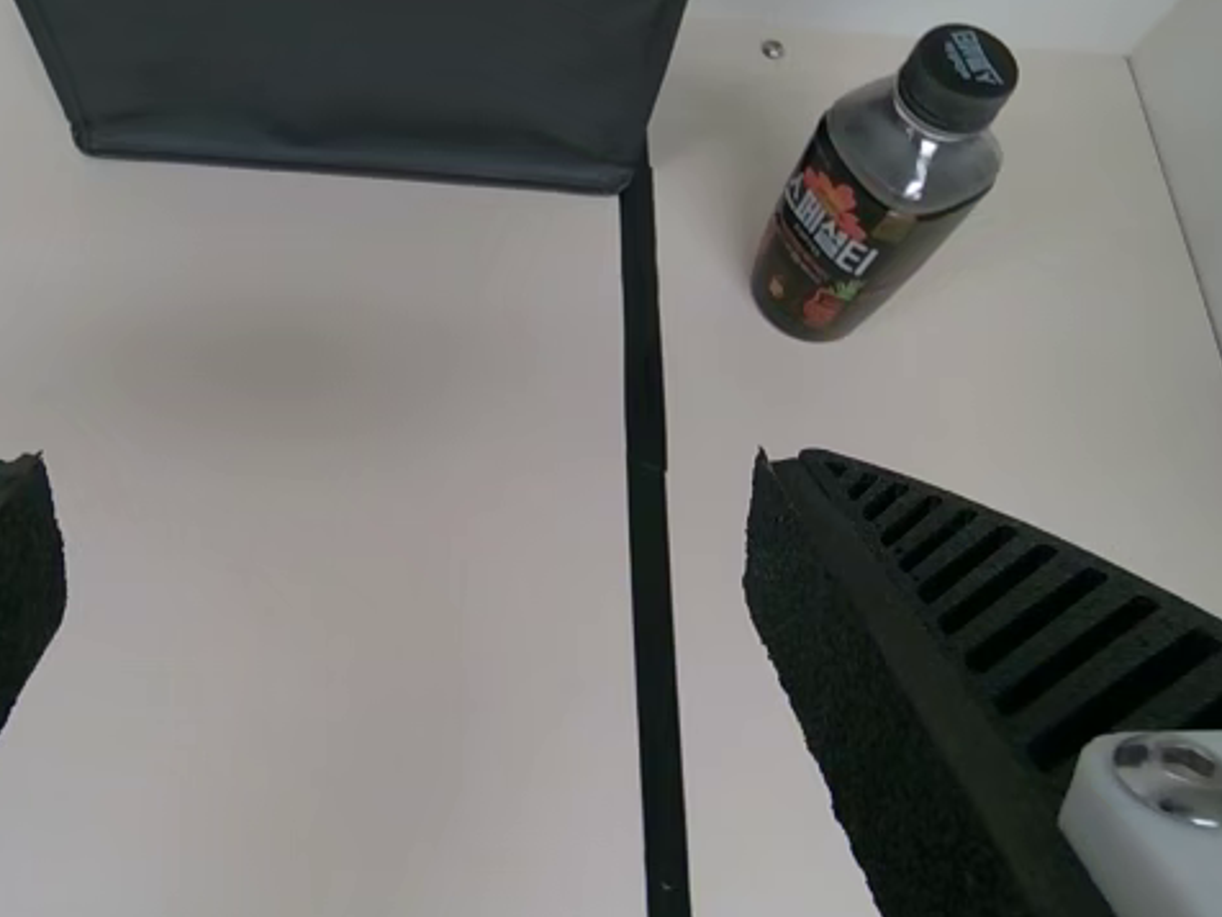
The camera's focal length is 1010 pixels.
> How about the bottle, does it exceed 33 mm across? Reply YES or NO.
YES
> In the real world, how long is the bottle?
Based on the photo, the length of the bottle is estimated at 164 mm.
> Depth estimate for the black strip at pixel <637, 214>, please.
The distance from the camera to the black strip at pixel <637, 214> is 533 mm.
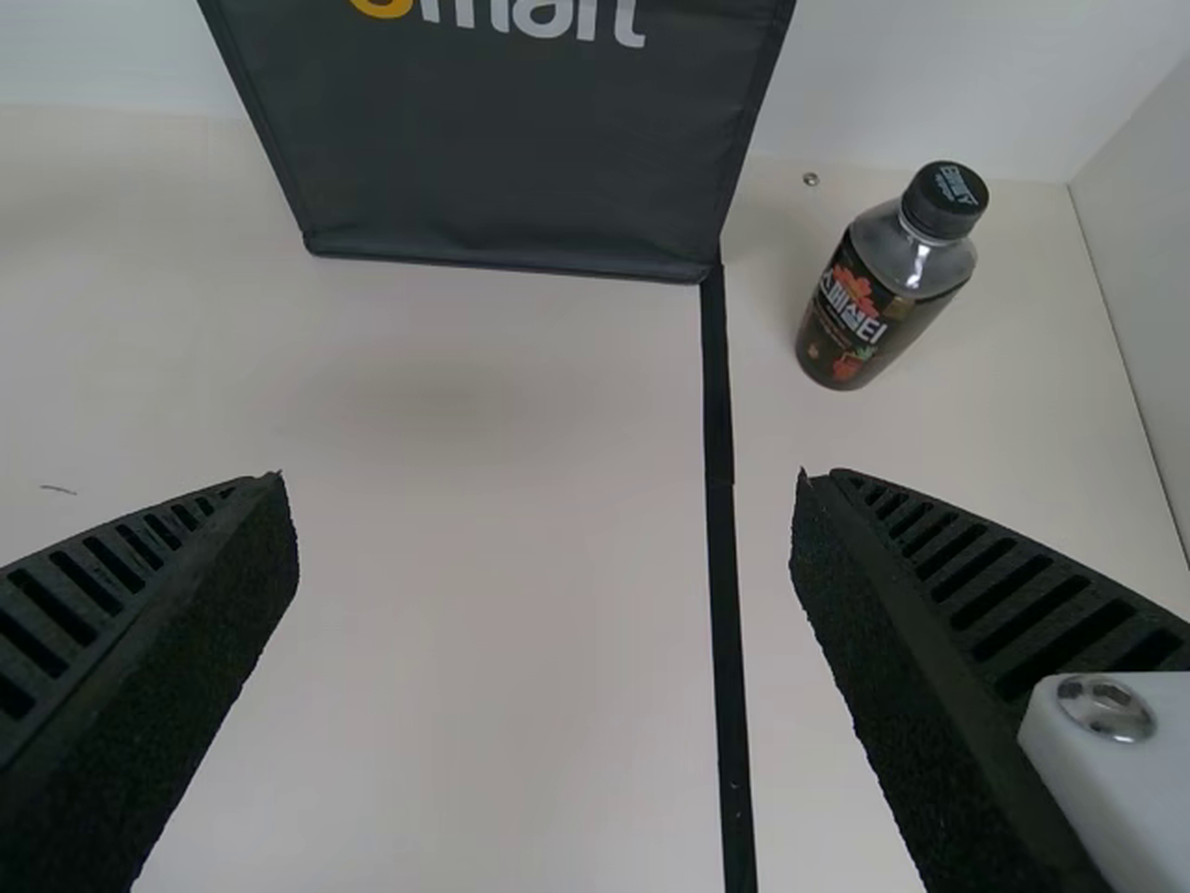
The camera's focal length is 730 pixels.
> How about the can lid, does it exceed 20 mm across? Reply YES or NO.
YES
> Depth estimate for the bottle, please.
The distance from the camera to the bottle is 395 mm.
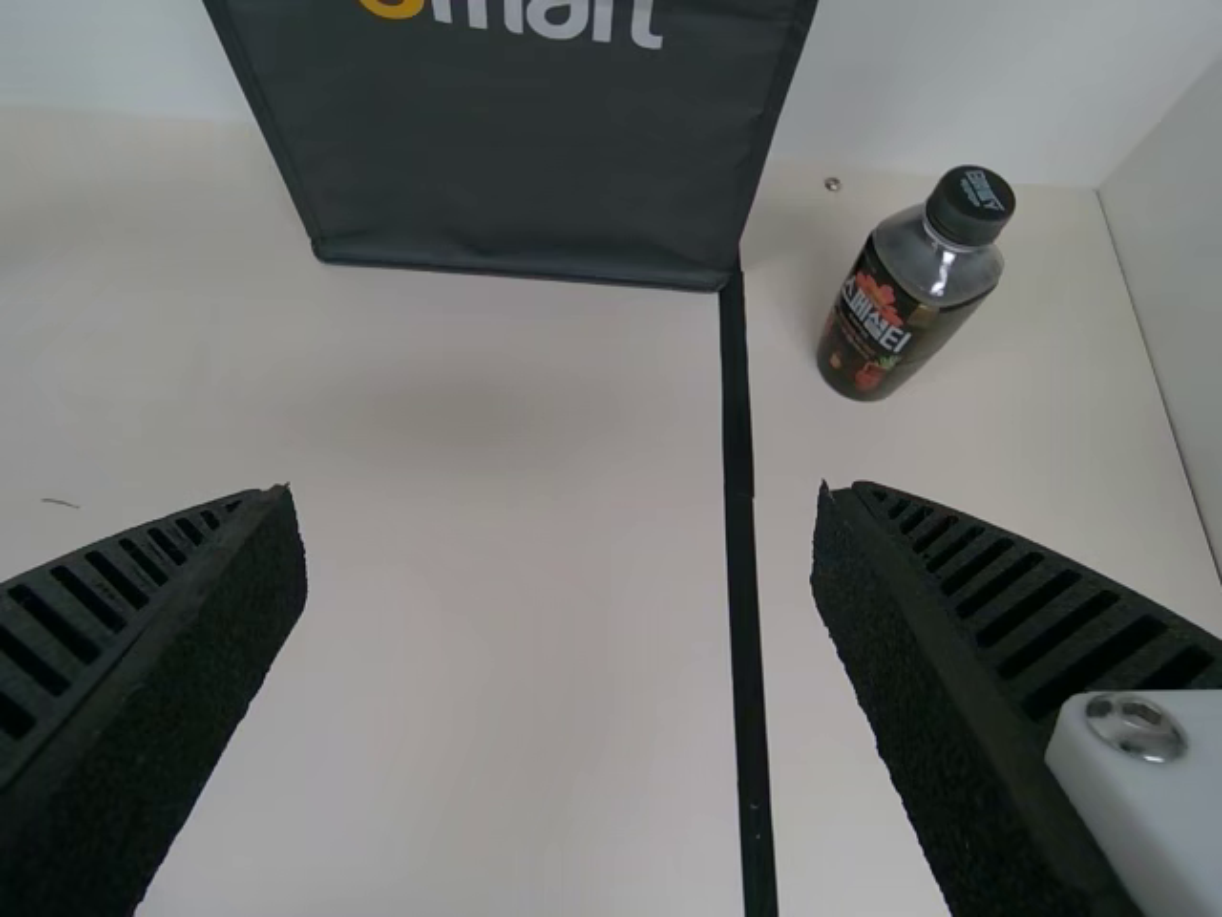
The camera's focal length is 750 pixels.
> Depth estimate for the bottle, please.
The distance from the camera to the bottle is 393 mm.
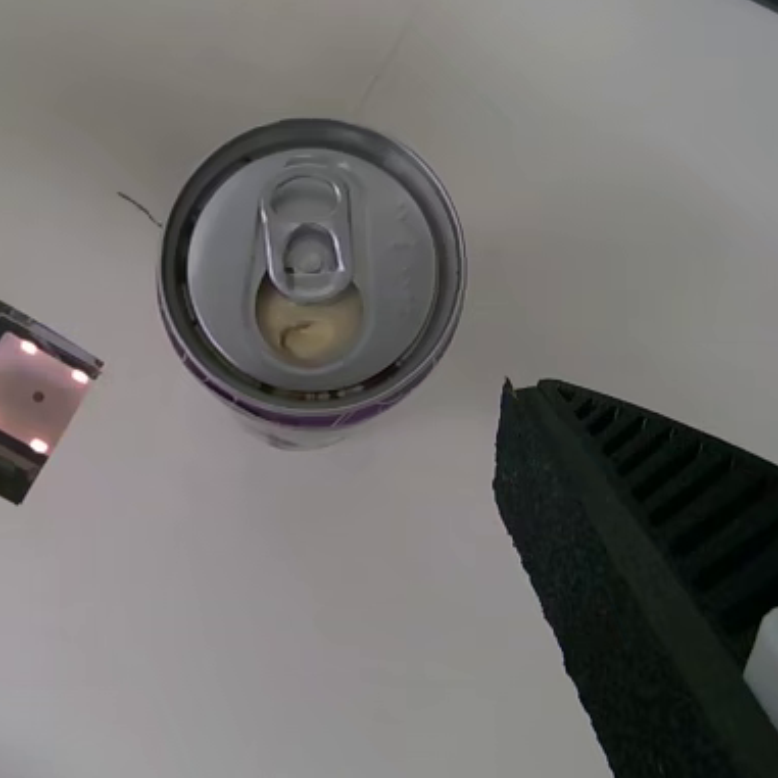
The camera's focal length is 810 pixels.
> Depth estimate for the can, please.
The distance from the camera to the can is 141 mm.
